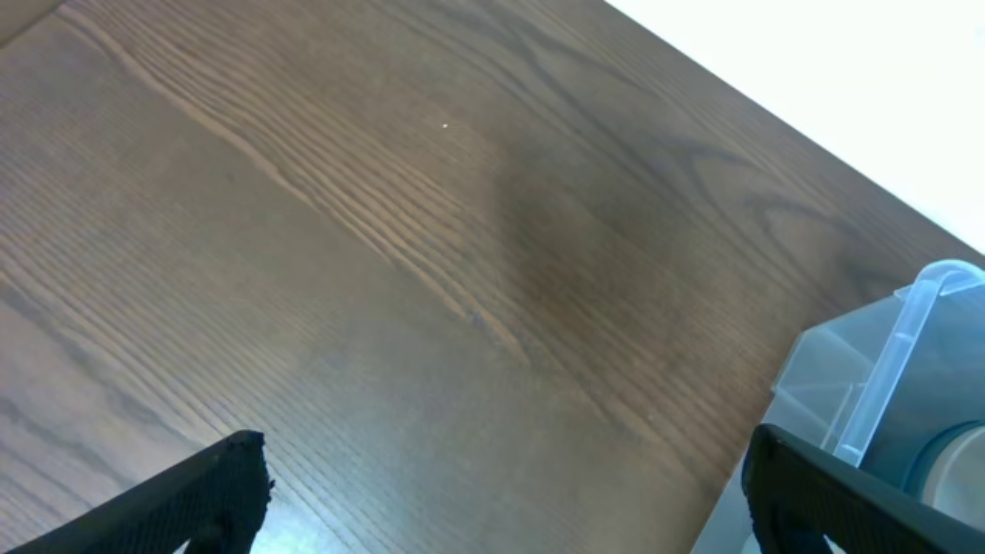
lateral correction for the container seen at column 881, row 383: Right.
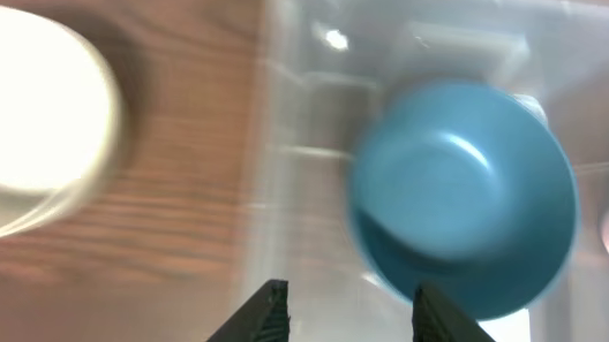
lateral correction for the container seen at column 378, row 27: Right.
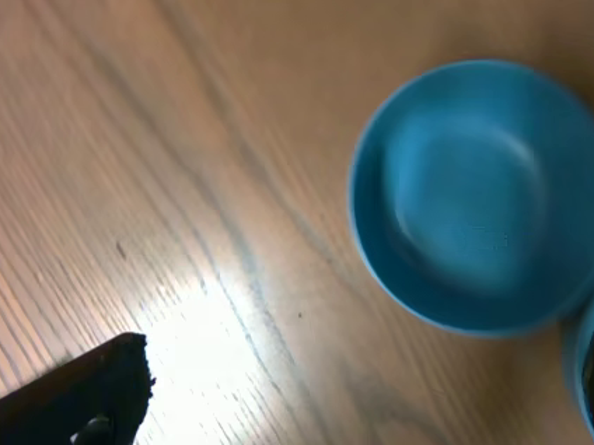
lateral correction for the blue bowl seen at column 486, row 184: Right.
